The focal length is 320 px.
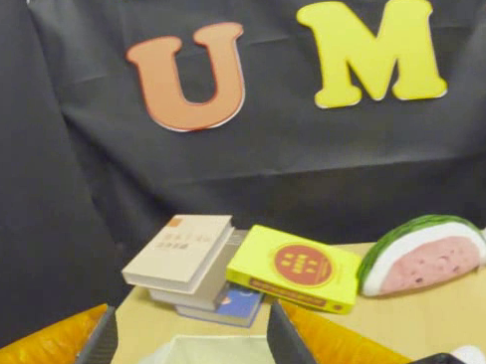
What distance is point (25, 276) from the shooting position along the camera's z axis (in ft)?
2.40

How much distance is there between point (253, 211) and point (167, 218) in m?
0.28

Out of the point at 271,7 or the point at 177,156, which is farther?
the point at 177,156

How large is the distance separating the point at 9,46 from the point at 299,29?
85.6 centimetres

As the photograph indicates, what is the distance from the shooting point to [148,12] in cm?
77.0

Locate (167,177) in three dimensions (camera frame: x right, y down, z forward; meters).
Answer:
(-0.226, -0.015, 0.942)

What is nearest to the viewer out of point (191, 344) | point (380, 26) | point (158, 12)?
point (191, 344)

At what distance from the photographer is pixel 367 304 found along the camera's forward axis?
576mm

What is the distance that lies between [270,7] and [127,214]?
846 mm

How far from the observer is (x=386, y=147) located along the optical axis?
0.78 metres

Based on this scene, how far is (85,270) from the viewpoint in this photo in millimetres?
929

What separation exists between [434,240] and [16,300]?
41.85 inches

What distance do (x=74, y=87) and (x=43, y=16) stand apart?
32.3cm

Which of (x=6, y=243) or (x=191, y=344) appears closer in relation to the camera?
(x=191, y=344)

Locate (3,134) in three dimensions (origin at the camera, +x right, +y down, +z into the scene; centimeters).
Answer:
(-66.8, -15.4, 71.2)

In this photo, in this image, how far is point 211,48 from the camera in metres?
0.78

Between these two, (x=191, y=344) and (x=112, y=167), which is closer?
(x=191, y=344)

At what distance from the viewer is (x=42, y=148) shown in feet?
2.72

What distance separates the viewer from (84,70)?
0.85 metres

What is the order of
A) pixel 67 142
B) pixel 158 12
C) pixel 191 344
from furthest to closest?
pixel 67 142 > pixel 158 12 > pixel 191 344

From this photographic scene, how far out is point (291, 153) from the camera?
0.84 m

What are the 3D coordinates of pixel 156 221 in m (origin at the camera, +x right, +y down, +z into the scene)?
(-0.279, 0.149, 1.020)

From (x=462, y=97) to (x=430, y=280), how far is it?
53.1cm
